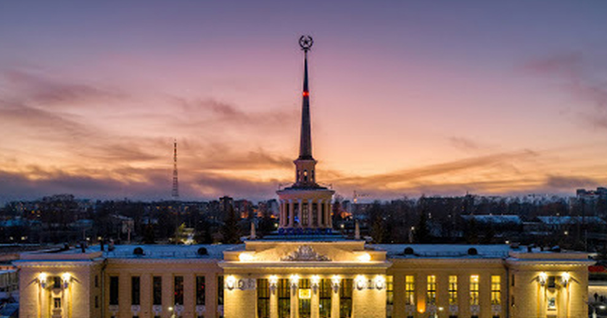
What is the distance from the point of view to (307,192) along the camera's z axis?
2244 inches

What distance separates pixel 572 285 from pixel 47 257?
47.7 metres

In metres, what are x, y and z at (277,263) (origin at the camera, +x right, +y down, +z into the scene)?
(-2.22, 9.13, 51.38)

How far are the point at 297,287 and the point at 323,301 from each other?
9.04 feet

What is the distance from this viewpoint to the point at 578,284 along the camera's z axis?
5344 centimetres

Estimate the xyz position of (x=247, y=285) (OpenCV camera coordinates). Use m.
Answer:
(-4.88, 11.08, 51.67)

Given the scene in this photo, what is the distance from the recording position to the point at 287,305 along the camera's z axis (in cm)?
5219

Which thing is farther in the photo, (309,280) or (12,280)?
(12,280)

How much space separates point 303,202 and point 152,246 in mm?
17033

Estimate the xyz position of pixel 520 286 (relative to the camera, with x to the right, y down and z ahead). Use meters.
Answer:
(19.58, 11.50, 53.33)

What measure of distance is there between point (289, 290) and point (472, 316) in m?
17.7

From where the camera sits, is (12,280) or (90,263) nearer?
(90,263)

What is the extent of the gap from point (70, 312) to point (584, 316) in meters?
46.3

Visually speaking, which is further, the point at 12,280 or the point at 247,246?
the point at 12,280

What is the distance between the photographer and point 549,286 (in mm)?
53603

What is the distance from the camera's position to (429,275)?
183 feet

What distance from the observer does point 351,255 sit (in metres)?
52.0

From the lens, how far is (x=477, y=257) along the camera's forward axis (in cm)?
5596

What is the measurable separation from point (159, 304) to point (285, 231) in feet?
45.0

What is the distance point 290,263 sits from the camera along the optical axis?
5128 centimetres

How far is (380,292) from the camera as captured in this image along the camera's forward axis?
51696 mm
